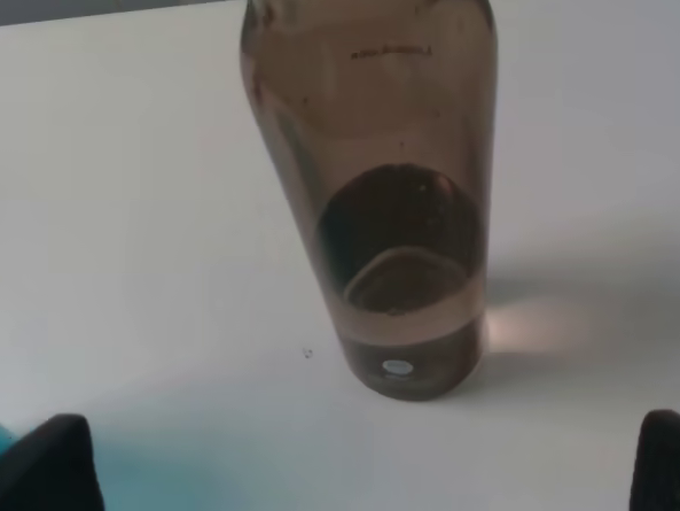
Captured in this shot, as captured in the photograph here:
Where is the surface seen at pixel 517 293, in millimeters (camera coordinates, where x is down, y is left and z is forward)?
(17, -82, 321)

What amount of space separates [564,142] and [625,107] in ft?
0.131

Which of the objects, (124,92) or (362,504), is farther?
(124,92)

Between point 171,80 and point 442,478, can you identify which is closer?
point 442,478

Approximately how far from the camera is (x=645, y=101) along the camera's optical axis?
0.373m

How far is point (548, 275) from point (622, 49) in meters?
0.155

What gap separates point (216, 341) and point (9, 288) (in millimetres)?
119

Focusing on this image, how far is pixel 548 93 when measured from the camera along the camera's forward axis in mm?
384

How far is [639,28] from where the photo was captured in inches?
15.80

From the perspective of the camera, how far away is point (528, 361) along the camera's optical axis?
0.988ft

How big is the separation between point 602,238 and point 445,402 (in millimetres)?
111

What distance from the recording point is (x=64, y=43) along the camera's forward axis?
457 millimetres

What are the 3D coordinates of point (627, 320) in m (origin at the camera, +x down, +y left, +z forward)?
(0.028, -0.125, 0.305)

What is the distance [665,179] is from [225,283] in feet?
0.730

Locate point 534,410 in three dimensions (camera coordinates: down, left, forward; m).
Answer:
(0.064, -0.080, 0.289)

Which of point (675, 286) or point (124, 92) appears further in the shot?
point (124, 92)

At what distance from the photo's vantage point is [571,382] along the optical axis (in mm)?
293

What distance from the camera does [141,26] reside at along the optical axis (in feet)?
1.497

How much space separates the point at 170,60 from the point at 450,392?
0.896ft

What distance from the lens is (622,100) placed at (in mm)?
375

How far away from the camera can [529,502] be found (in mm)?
269
